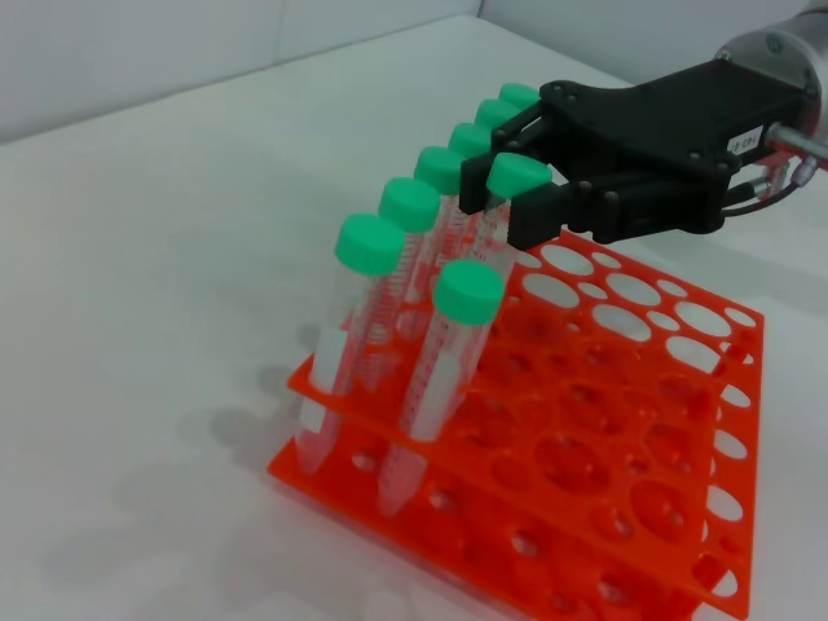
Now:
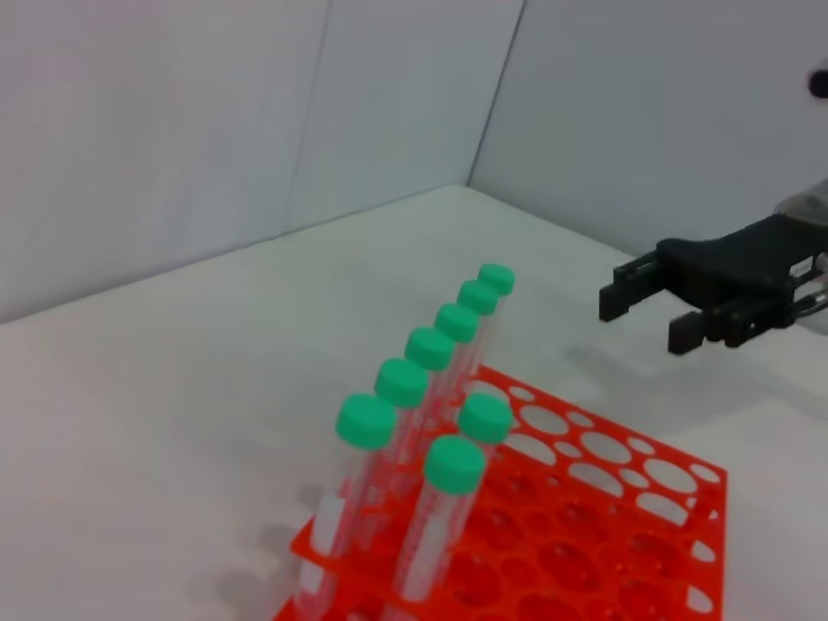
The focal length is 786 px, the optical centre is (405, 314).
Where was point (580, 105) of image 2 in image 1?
out of view
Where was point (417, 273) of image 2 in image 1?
[423, 108]
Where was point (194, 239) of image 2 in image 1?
[176, 62]
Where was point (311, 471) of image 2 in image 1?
[311, 311]
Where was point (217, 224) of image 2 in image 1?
[201, 45]
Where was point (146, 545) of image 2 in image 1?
[133, 384]
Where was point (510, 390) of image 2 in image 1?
hidden
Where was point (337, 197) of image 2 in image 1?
[334, 21]
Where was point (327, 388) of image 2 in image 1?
[328, 227]
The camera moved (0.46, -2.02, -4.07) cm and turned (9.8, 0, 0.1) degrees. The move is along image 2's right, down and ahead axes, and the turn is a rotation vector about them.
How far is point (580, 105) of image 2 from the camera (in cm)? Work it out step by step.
Match in image 1: out of view, so can't triangulate
Depth ≈ 92.0 cm
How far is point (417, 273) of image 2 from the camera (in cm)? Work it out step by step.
Match in image 1: (423, 108)
Lens distortion: small
Without the rotation = (423, 108) rotated by (-9.8, 0, -0.1) degrees = (422, 247)
Shift in y = 247 - 273 = -26 px
Pixels from centre = 247 - 314 = -67 px
Depth = (focal length × move down - pixels from centre × move ahead) / shift = (786 × (-2.02) - (-67) × (-4.07)) / (-26) = (-1587.72 - 272.69) / (-26) = -1860.41 / (-26) = 71.6 cm
